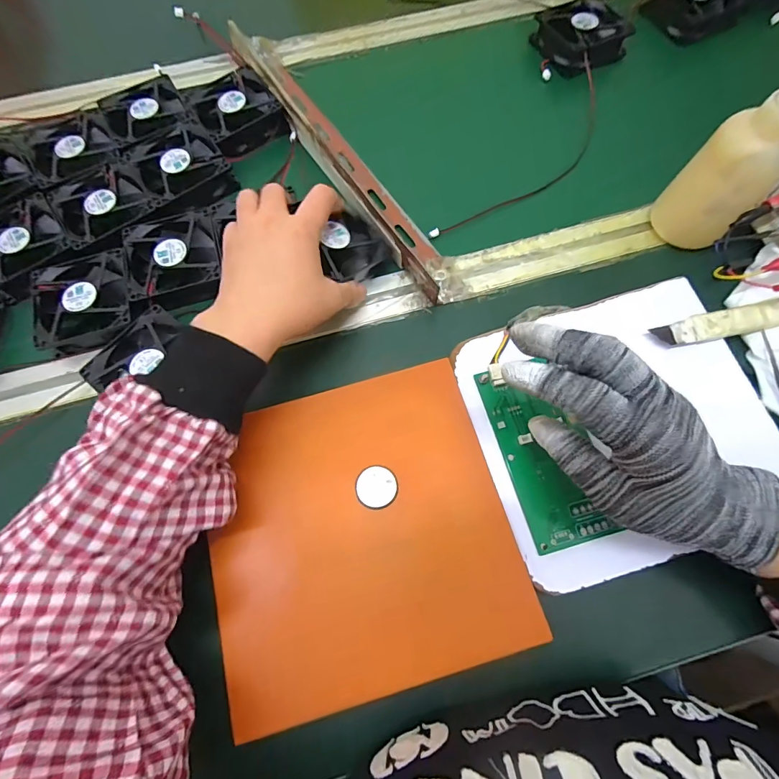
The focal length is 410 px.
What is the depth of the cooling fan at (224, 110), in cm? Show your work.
Edges: (220, 78), (255, 150)
True size ≈ 8.4 cm
Apparent size = sqrt((255 - 220)^2 + (150 - 78)^2) = 80 px
Distance = focal length * true size / apparent size = 410 * 8.4 / 80 = 43.0 cm
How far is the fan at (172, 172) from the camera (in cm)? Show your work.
Edges: (117, 205), (223, 156)
True size ≈ 11.5 cm
Apparent size = sqrt((223 - 117)^2 + (205 - 156)^2) = 117 px
Distance = focal length * true size / apparent size = 410 * 11.5 / 117 = 40.3 cm
